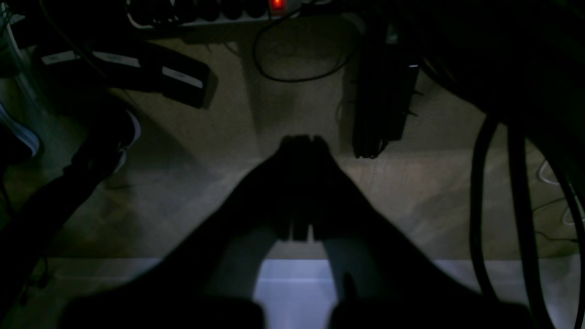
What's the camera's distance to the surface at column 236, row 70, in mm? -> 642 mm
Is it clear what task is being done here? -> No, no task is clear
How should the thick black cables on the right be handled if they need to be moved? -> Gently, without yanking them
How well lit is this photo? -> Very dimly lit
